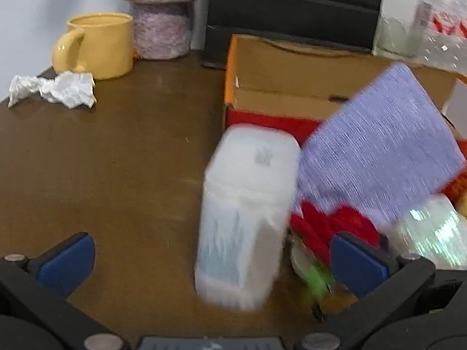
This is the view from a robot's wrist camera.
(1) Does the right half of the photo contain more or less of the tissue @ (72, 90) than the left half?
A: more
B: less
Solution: B
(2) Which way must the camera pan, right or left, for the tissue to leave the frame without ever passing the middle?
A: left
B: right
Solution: B
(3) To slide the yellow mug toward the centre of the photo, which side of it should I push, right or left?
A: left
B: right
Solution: A
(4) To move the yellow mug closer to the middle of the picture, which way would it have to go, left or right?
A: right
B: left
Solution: A
